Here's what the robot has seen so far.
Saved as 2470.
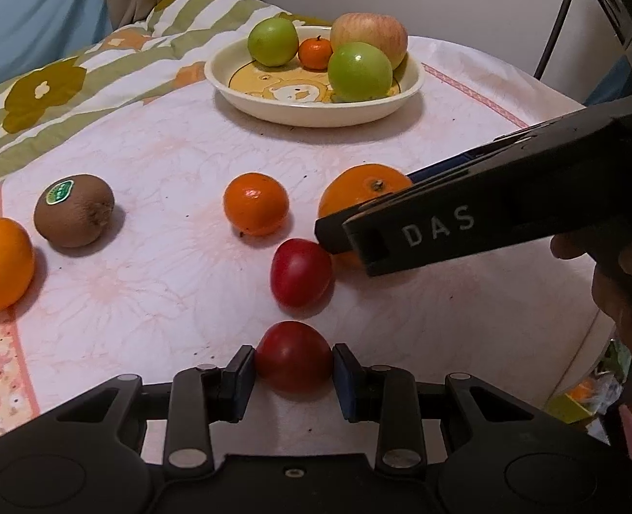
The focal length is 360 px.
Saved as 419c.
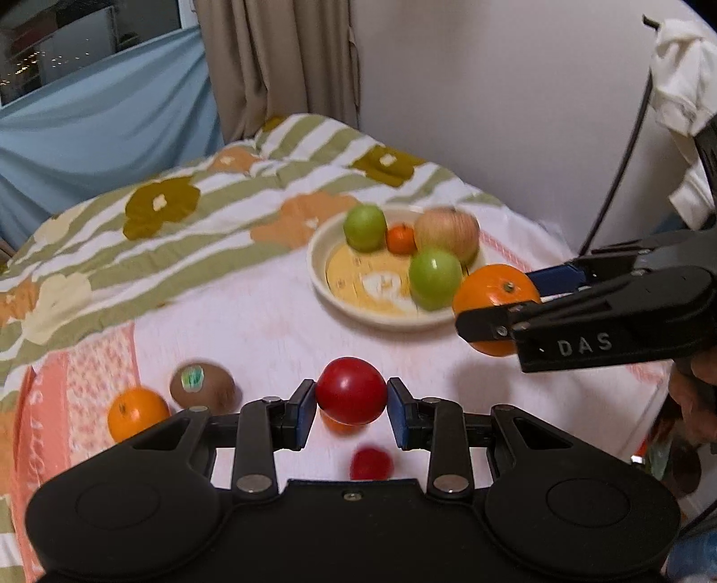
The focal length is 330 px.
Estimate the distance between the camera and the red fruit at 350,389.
13.6 cm.
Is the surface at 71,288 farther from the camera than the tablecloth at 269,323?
Yep.
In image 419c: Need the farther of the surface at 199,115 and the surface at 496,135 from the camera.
The surface at 199,115.
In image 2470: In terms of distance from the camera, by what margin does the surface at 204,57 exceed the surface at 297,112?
49.3 cm.
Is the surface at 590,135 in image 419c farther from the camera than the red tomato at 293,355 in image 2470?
Yep.
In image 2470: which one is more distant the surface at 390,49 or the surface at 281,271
The surface at 390,49.
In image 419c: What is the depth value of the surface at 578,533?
3.8 cm.
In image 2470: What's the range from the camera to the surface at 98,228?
19.3 cm.
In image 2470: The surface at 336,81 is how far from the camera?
26.9 cm.
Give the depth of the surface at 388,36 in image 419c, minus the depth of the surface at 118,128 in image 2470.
69.3 cm.
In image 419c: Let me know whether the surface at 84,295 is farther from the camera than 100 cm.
Nope.
